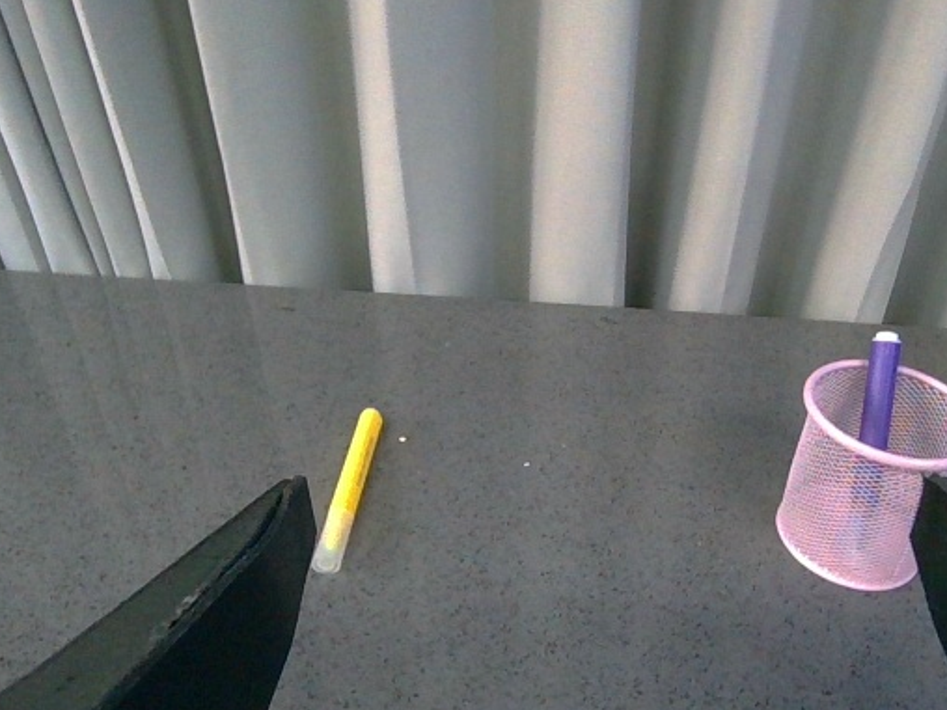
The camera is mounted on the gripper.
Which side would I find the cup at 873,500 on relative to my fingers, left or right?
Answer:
right
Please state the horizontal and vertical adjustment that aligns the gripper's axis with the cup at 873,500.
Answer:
0.160 meters to the right; 0.180 meters down
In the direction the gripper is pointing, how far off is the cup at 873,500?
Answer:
0.205 meters
